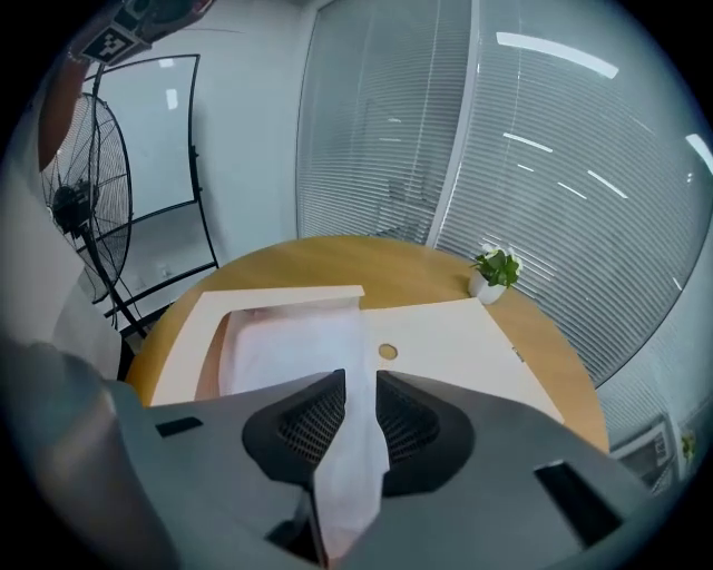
what depth is the envelope at (468,346) at
=> The distance between the camera and the envelope at (468,346) comes out to 24.4 cm.
In this picture, how far from the camera is point (287,214)?
=> Point (287,214) sits 138.1 cm from the camera.
Estimate the camera's range to point (431,143).
=> Judging by eye, point (431,143) is 52.4 cm from the camera.
Can you tell if point (274,296) is closer to the camera than point (381,316)? True or false?
=> True
What is the depth value of point (330,292)?
=> The camera sees point (330,292) at a depth of 22.9 cm.
